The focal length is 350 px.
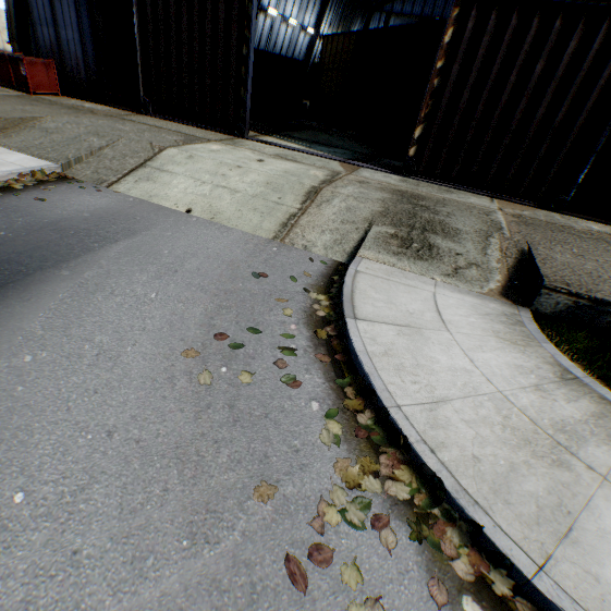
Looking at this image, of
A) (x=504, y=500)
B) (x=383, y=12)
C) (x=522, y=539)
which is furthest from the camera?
(x=383, y=12)

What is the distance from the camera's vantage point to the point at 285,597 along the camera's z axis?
2.20 meters

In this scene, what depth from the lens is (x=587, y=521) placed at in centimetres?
286

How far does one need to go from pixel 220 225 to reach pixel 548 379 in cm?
616

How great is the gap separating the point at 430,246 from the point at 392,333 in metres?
3.15

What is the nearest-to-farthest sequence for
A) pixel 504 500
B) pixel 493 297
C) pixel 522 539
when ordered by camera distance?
pixel 522 539 < pixel 504 500 < pixel 493 297

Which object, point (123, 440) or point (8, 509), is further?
point (123, 440)

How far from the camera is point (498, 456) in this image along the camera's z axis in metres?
3.24

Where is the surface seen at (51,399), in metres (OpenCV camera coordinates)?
(-2.37, 0.88, 3.12)

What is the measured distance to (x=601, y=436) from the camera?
12.2 feet

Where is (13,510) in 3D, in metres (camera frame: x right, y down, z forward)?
(-2.06, 1.45, 2.32)

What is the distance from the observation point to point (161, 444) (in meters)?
2.94

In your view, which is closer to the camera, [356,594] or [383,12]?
[356,594]

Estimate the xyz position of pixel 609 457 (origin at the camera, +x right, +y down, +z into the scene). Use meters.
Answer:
(2.95, 1.49, 3.48)

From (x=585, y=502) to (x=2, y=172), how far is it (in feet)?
35.6

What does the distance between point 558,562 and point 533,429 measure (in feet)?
4.36

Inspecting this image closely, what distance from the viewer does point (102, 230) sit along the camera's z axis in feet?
20.4

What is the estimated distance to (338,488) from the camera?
289 cm

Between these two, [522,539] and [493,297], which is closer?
[522,539]

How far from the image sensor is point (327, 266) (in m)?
6.53

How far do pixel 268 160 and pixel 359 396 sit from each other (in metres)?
8.35

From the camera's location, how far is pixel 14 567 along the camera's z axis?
2.05m

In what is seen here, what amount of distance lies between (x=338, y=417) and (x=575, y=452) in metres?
2.30
